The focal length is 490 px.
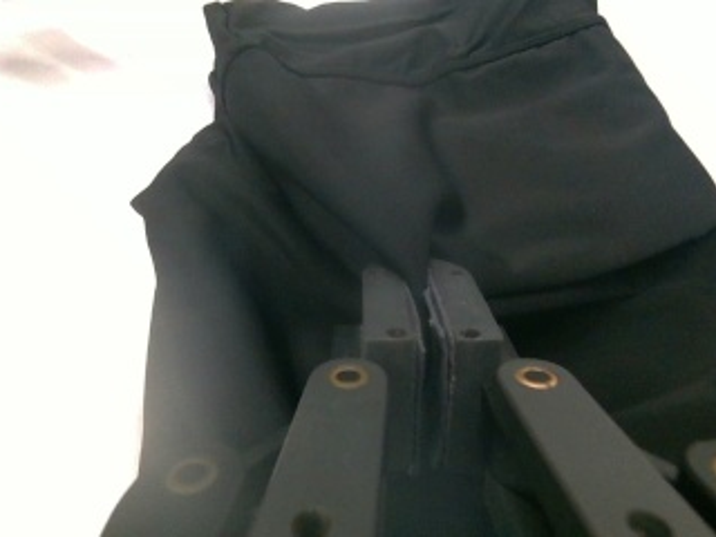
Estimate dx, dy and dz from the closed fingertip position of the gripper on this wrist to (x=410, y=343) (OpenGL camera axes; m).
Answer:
(-0.003, -0.006, 0.032)

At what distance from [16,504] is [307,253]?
0.108 m

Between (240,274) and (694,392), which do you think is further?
(240,274)

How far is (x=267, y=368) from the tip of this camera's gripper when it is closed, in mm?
47

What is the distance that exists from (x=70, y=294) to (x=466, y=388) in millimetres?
154

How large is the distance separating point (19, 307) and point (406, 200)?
0.464ft

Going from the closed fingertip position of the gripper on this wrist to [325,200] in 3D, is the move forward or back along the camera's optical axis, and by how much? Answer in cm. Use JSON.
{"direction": "forward", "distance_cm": 3.8}

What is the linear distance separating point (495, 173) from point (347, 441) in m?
0.133

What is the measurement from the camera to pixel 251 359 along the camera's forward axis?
0.437 ft

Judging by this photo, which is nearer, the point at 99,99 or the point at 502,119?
the point at 502,119

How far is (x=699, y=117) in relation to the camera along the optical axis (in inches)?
7.79

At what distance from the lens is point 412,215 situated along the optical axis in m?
0.143

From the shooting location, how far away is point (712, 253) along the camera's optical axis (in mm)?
159

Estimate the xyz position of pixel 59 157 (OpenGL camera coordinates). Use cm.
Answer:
(-13.2, 4.9, -21.7)

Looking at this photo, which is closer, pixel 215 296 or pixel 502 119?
pixel 215 296

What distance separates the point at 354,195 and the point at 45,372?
0.115 meters

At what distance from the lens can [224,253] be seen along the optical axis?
6.24 inches

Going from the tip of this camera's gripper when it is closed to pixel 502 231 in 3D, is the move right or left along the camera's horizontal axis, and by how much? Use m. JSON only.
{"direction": "right", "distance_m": 0.036}

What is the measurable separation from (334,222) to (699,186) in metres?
0.129

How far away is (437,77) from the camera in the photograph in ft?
0.627

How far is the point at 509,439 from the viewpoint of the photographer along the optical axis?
6.6 centimetres

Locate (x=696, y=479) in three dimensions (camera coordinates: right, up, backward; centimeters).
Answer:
(3.8, -2.4, -5.4)

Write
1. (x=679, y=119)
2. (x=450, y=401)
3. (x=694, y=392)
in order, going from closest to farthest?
1. (x=450, y=401)
2. (x=694, y=392)
3. (x=679, y=119)

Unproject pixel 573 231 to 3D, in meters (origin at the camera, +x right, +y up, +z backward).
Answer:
(0.072, 0.012, -0.159)

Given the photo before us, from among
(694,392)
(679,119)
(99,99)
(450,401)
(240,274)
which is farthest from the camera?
(99,99)

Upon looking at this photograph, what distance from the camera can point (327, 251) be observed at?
15.2 cm

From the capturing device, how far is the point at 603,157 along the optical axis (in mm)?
171
